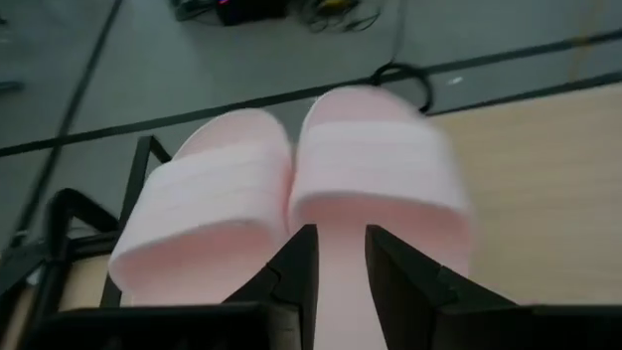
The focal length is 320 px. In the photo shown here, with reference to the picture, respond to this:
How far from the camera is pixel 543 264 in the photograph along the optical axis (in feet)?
0.613

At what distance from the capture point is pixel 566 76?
1598 millimetres

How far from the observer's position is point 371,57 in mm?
1854

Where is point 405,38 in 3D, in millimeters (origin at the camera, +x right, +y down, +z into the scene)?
(562, -810, 1908)

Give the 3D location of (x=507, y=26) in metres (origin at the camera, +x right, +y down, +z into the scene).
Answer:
(1.130, -0.856, 1.844)

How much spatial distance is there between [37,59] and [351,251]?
303.7 cm

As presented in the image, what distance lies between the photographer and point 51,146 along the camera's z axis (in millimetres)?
1788

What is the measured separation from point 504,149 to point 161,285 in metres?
0.239

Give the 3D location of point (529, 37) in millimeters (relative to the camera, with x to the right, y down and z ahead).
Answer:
(1209, -763, 1772)

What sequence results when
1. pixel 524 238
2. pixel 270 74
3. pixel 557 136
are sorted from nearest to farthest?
pixel 524 238, pixel 557 136, pixel 270 74

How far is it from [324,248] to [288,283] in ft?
0.351

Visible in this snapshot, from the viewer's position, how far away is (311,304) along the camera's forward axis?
0.250 feet

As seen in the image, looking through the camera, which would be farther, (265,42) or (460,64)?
(265,42)

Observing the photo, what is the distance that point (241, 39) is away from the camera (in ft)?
6.964

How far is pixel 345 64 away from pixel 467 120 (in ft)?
5.600

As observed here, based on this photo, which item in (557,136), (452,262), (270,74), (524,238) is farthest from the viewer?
(270,74)

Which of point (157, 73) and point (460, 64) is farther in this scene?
point (157, 73)

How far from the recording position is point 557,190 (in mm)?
210

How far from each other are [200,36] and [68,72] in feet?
3.024

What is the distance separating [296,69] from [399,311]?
6.321 ft

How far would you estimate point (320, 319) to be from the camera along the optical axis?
154mm

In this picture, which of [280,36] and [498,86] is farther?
[280,36]

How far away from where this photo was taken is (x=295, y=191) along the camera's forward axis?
0.163 metres
